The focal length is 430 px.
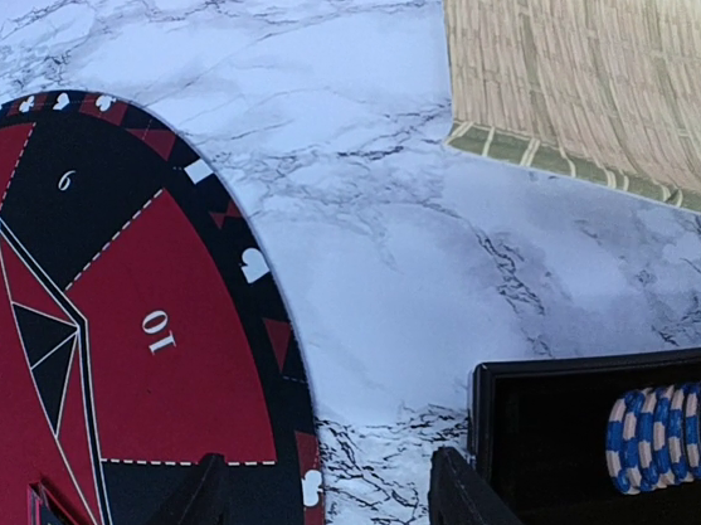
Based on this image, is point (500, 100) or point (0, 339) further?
point (0, 339)

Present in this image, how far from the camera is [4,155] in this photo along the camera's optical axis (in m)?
0.227

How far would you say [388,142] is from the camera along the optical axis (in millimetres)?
196

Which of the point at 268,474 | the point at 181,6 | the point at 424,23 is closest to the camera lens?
the point at 268,474

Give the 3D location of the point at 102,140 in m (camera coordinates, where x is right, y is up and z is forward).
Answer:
(-0.142, 0.070, 0.215)

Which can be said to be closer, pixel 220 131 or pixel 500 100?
pixel 500 100

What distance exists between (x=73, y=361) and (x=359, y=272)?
14.7 centimetres

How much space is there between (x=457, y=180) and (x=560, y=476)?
0.419ft

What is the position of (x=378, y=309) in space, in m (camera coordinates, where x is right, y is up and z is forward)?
(0.011, -0.019, 0.176)

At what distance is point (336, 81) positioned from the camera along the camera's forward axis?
0.685 ft

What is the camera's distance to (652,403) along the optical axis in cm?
12.7

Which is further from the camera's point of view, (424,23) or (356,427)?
(424,23)

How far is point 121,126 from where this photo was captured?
0.216 metres

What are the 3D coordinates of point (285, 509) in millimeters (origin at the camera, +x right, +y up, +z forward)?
(-25, -100, 155)

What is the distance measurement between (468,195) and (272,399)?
0.393 feet

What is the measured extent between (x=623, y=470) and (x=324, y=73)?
22.1 cm

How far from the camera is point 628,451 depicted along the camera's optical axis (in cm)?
12.0

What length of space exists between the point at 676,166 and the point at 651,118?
0.032 m

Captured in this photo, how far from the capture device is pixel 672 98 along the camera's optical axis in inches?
7.10

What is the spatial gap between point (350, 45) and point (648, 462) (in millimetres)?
235

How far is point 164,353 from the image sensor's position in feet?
0.583

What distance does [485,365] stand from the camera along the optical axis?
0.136 metres

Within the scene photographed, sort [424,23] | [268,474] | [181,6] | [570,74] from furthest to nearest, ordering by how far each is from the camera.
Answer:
[181,6] → [424,23] → [570,74] → [268,474]
